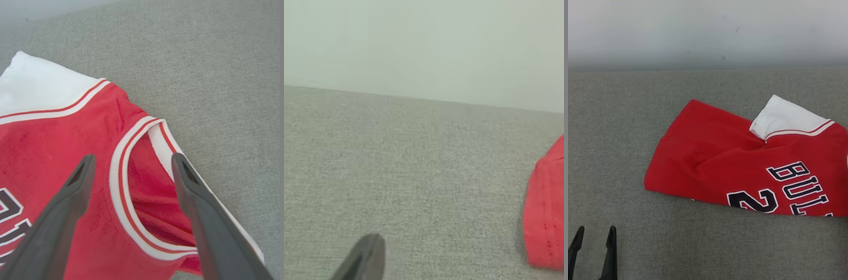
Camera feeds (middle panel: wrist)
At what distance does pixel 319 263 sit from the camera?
0.729 feet

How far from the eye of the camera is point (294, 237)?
0.239 metres

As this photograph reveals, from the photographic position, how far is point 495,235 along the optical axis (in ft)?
0.815

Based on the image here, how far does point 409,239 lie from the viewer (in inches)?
9.51

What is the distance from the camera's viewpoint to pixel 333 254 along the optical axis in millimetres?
229

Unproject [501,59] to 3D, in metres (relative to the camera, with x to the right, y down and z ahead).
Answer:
(0.103, -0.103, 0.619)

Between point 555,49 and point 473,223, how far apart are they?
0.420 m

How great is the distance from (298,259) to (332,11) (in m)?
0.432

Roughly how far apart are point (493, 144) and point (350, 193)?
0.127m

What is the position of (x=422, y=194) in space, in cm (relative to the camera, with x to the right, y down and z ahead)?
(-0.1, 3.4, 27.9)

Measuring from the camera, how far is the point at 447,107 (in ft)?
1.403

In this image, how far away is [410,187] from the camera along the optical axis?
11.28 inches

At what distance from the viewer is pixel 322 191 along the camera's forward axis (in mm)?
277

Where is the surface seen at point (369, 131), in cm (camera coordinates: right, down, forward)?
(-4.1, -0.4, 35.8)

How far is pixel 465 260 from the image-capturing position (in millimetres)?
229
